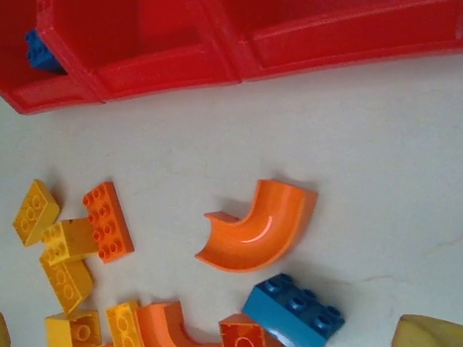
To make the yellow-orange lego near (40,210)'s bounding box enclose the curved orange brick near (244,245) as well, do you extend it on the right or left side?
right
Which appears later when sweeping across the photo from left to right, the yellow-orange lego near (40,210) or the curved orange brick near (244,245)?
the curved orange brick
